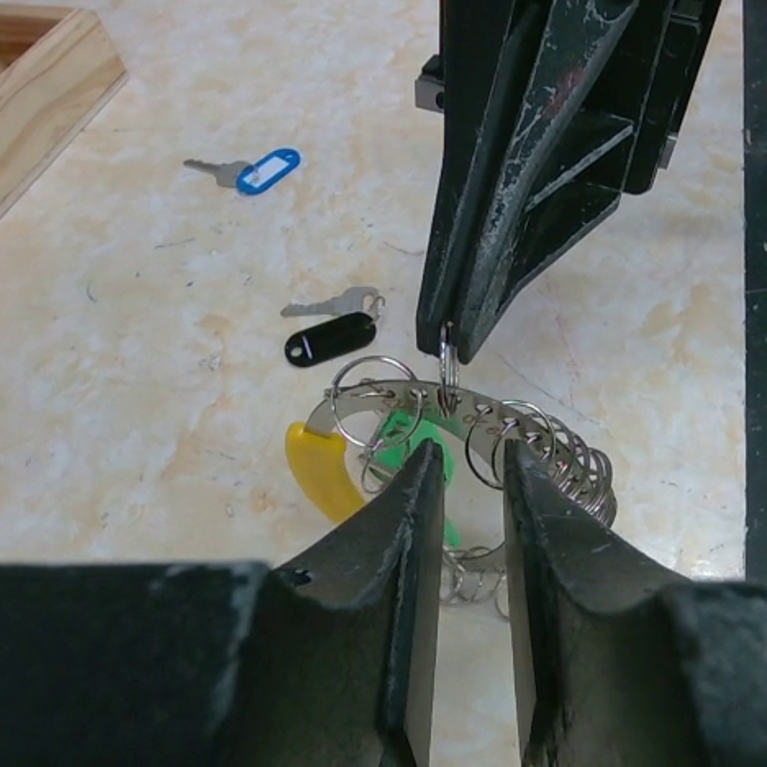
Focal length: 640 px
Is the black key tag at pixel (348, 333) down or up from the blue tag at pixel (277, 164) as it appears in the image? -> down
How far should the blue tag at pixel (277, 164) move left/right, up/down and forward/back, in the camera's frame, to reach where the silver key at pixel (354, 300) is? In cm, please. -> right: 6, down: 10, back: 7
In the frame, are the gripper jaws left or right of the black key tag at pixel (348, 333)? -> right
